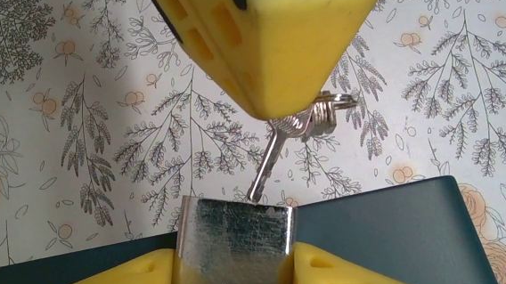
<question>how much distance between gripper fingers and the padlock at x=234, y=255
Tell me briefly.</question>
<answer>From the fingertips, the distance to the padlock at x=234, y=255 comes to 1.1 centimetres.</answer>
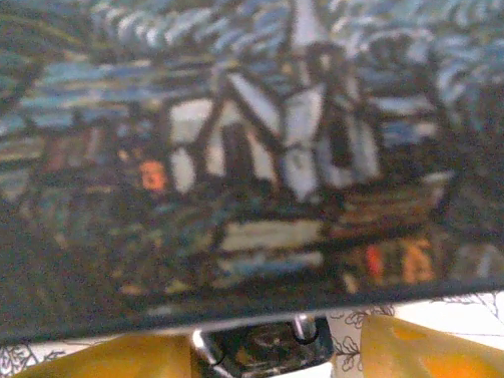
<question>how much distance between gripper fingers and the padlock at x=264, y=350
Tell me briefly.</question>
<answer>From the fingertips, the distance to the padlock at x=264, y=350 comes to 2.1 centimetres.</answer>
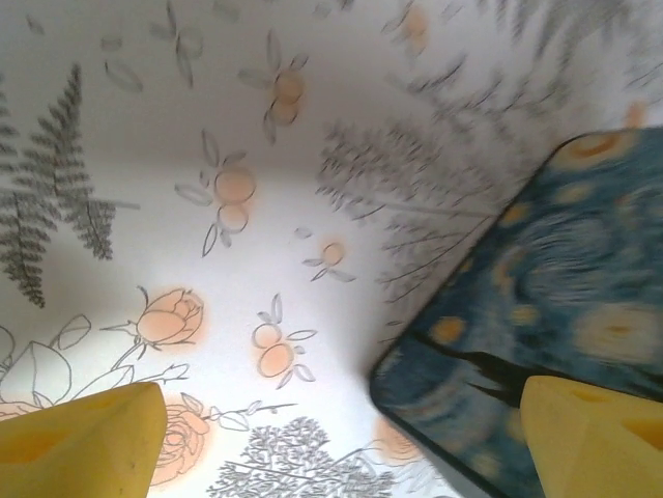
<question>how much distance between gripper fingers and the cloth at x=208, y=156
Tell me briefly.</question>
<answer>From the fingertips, the distance to the cloth at x=208, y=156 comes to 7.9 centimetres.</answer>
